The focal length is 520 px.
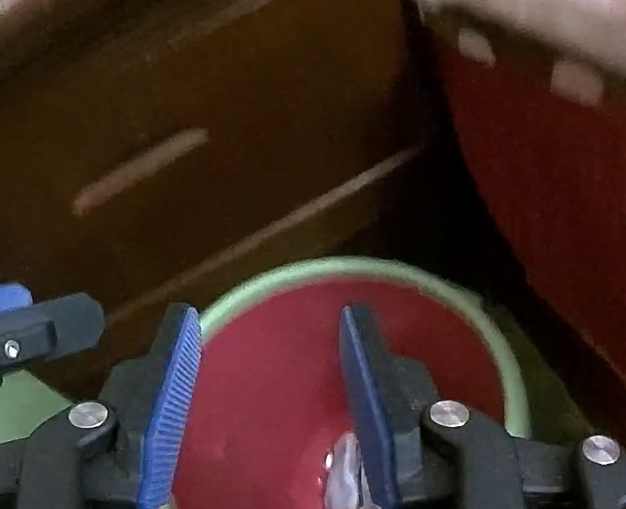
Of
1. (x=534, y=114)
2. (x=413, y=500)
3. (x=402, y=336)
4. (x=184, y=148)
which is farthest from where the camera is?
(x=402, y=336)

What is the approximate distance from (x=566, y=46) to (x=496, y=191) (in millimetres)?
173

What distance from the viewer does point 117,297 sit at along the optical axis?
36.7cm

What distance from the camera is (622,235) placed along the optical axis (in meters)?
0.223

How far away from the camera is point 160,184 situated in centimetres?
31.3

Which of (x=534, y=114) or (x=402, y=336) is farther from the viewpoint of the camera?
(x=402, y=336)

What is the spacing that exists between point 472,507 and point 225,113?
10.70 inches

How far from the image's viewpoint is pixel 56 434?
7.0 cm

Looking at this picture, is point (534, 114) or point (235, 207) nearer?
point (534, 114)

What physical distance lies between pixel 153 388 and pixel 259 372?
0.326m

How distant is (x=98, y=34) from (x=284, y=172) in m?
0.155

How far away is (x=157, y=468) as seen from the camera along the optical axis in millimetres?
75

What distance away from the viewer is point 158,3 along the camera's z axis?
0.231 metres

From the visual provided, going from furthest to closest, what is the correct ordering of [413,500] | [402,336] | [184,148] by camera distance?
1. [402,336]
2. [184,148]
3. [413,500]

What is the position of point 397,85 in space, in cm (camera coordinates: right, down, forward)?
(5.8, -11.1, 32.8)

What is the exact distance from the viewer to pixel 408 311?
368 millimetres

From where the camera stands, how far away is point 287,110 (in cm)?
31.0

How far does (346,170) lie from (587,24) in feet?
0.770

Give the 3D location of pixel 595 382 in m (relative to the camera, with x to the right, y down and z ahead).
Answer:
(0.213, 0.102, 0.340)

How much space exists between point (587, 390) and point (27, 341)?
1.245 ft

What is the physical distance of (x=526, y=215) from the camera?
0.299 metres

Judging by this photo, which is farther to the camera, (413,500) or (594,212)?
(594,212)

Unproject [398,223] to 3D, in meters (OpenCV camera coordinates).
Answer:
(0.070, -0.025, 0.416)
